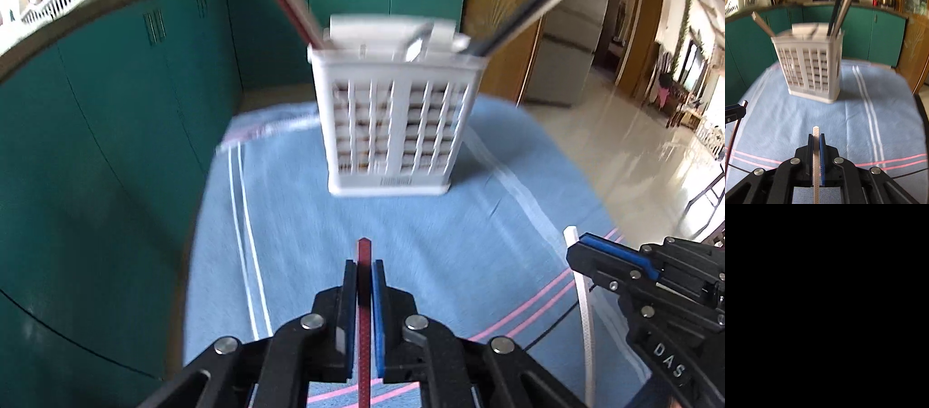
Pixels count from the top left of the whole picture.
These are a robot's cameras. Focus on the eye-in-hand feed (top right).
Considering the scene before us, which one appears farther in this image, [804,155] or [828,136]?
[828,136]

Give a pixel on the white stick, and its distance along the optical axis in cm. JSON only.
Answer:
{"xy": [816, 175], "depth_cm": 10.5}

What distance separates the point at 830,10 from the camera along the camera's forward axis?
1.115 m

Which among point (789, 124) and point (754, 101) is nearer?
point (789, 124)

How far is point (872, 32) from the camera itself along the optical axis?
1193 millimetres

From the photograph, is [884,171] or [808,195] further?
[884,171]

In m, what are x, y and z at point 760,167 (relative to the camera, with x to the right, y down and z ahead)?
(-0.127, 0.126, 0.178)

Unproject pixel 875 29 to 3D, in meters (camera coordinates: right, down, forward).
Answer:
(0.598, -0.871, 1.159)

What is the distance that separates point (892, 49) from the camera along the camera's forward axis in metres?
1.268

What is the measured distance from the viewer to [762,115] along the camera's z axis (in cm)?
26.9

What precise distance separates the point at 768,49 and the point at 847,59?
1.063 m

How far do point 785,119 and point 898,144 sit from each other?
26.2 cm

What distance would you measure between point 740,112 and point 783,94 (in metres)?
0.188

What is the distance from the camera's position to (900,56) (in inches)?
51.04

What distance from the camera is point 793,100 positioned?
30.8 cm

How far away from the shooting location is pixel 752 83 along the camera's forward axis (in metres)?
0.724

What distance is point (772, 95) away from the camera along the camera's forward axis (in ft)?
1.057

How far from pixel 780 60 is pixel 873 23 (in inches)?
54.20
